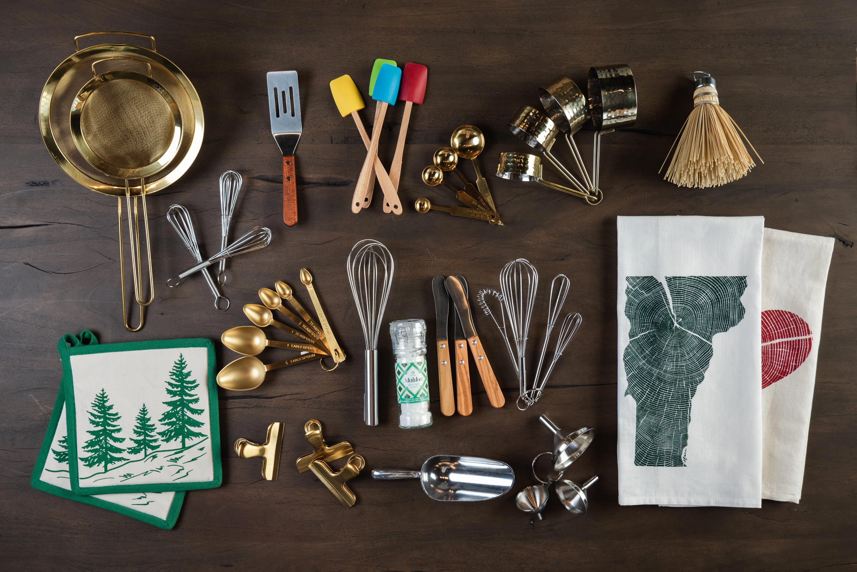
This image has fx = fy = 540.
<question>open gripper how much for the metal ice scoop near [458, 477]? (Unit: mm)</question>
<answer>~55 millimeters.</answer>
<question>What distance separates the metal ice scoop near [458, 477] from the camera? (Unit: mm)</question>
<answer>~696 millimeters.</answer>
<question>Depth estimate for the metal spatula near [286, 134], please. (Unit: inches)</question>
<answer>~27.7 inches.</answer>
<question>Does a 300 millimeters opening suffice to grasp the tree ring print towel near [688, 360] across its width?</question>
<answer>Yes.</answer>
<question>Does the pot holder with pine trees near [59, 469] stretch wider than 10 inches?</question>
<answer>No.</answer>
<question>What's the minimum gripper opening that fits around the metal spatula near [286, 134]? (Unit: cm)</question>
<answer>~3.8 centimeters.</answer>
